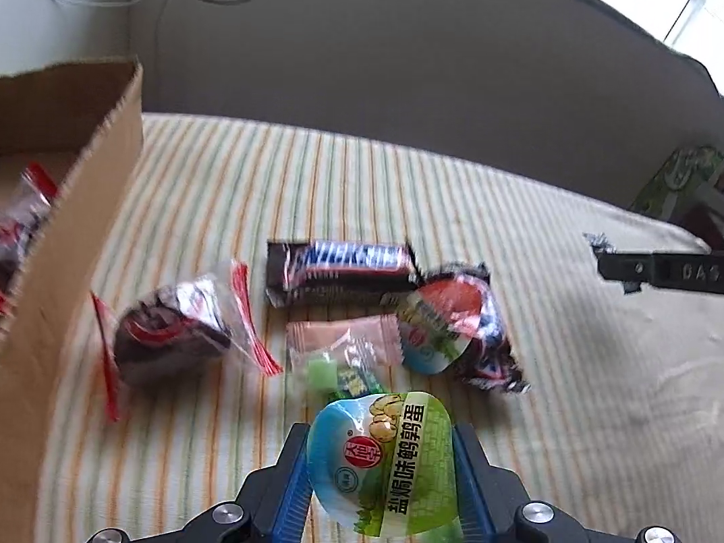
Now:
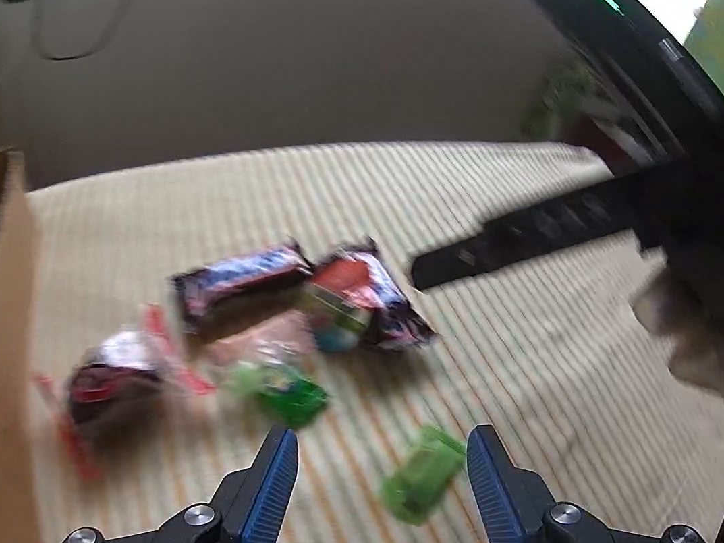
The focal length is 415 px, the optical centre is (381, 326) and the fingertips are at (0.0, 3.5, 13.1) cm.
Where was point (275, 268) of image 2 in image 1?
[382, 265]
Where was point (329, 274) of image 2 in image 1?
[437, 290]
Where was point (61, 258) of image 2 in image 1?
[155, 187]
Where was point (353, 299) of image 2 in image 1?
[455, 323]
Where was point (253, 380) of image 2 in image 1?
[326, 376]
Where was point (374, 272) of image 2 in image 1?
[482, 301]
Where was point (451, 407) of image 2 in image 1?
[520, 464]
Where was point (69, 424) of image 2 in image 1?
[112, 359]
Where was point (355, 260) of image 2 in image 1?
[467, 283]
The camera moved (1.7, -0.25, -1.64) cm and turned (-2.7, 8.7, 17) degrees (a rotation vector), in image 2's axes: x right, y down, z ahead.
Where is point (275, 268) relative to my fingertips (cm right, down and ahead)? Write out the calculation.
In image 1: (382, 265)
Lens distortion: too large to triangulate
Depth ≈ 21.2 cm
Right of the camera ≈ -5.6 cm
Down from the camera ≈ -3.1 cm
Offset = (right, down, depth) − fingertips = (-5.6, -3.1, 21.2) − (0.0, 3.5, 13.1) = (-5.6, -6.6, 8.1) cm
If I closed now, would that point be between the fingertips? no
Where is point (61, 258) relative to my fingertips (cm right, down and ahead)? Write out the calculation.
In image 1: (155, 187)
Lens distortion: too large to triangulate
Depth ≈ 20.1 cm
Right of the camera ≈ -20.2 cm
Down from the camera ≈ -4.3 cm
Offset = (right, down, depth) − fingertips = (-20.2, -4.3, 20.1) − (0.0, 3.5, 13.1) = (-20.2, -7.8, 7.0) cm
If I closed now, would that point be between the fingertips? no
